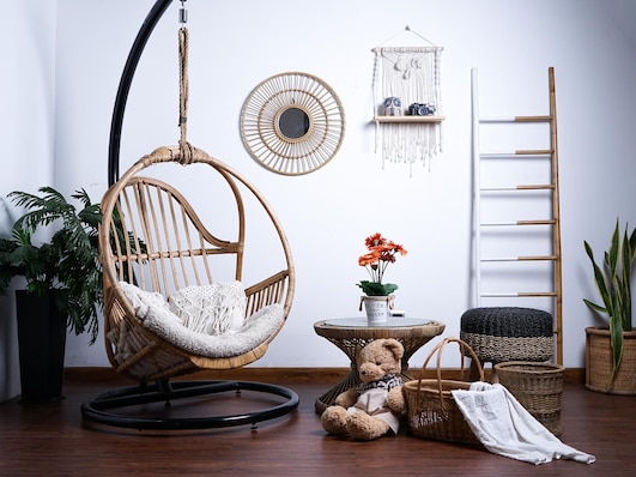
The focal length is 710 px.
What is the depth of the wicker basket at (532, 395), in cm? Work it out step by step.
Opposite edges: (555, 364), (555, 436)
Actual span ≈ 28.6 cm
Span in the image = 436 − 364 = 72 px
Distance from the camera = focal length × actual span / span in the image = 710 × 28.6 / 72 = 282.0 cm
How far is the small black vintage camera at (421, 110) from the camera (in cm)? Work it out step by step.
Opposite edges: (406, 109), (436, 110)
Actual span ≈ 18.1 cm
Span in the image = √((436 − 406)² + (110 − 109)²) = 30 px
Distance from the camera = focal length × actual span / span in the image = 710 × 18.1 / 30 = 428.4 cm
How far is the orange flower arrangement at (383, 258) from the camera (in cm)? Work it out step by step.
Opposite edges: (380, 232), (380, 296)
Actual span ≈ 31.1 cm
Span in the image = 296 − 232 = 64 px
Distance from the camera = focal length × actual span / span in the image = 710 × 31.1 / 64 = 345.0 cm
